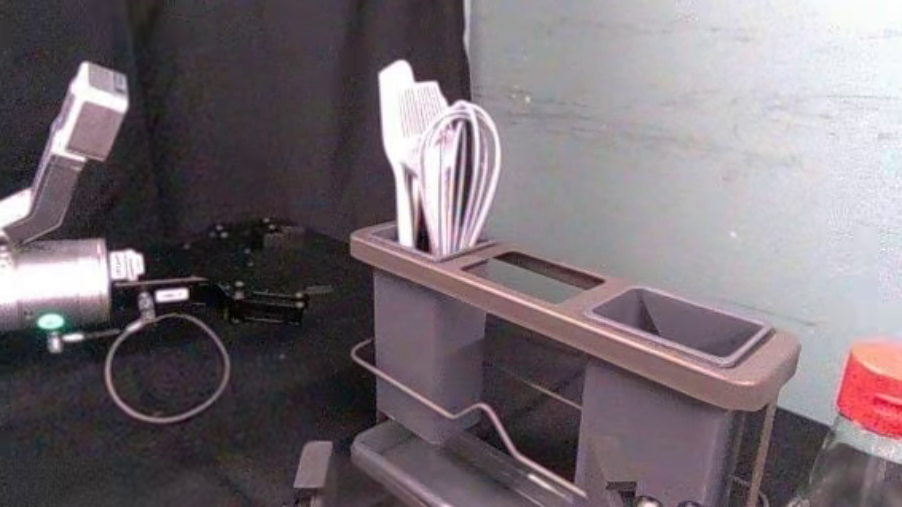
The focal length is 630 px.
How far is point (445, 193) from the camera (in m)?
0.364
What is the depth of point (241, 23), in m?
0.838
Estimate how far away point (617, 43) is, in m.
0.825
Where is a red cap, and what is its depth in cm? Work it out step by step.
Position in the image: (885, 386)
Opposite edges: (882, 341), (882, 434)
Span in the image = 434 - 341 = 93 px
Real span ≈ 3.3 cm
Distance = focal length * real span / span in the image = 630 * 3.3 / 93 = 22.4 cm
